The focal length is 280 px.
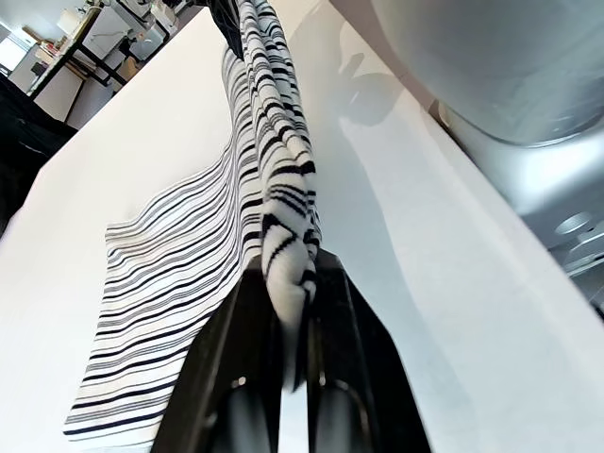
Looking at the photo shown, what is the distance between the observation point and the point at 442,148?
19.2 centimetres

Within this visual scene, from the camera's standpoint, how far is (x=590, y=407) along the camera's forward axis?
108 mm

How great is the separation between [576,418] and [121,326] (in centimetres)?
31.0

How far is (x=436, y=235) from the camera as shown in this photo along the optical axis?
168 mm

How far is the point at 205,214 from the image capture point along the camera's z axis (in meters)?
0.256

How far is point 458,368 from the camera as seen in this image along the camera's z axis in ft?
0.438

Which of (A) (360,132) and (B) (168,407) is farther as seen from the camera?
(A) (360,132)

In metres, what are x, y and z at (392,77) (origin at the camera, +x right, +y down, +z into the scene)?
(0.075, -0.142, 0.245)

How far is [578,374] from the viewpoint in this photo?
114 mm

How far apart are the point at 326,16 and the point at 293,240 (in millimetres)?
397

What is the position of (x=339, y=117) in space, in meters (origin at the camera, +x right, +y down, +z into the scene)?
(0.032, -0.113, 0.255)

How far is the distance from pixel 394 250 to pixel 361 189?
57 millimetres

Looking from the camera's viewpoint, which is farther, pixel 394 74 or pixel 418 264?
pixel 394 74

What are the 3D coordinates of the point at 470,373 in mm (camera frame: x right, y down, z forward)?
(76, 59, 131)

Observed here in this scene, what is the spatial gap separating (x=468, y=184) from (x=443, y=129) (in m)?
0.051

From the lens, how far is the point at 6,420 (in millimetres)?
305

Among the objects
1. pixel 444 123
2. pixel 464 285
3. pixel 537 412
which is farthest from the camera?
pixel 444 123

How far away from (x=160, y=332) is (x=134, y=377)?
0.037 metres

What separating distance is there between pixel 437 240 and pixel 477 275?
0.093 ft

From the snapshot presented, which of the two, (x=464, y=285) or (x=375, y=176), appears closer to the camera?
(x=464, y=285)

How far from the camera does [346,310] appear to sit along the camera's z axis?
62 mm

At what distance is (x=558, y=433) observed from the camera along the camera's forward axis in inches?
4.31

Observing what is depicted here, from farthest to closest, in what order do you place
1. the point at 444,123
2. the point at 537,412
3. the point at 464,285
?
the point at 444,123
the point at 464,285
the point at 537,412
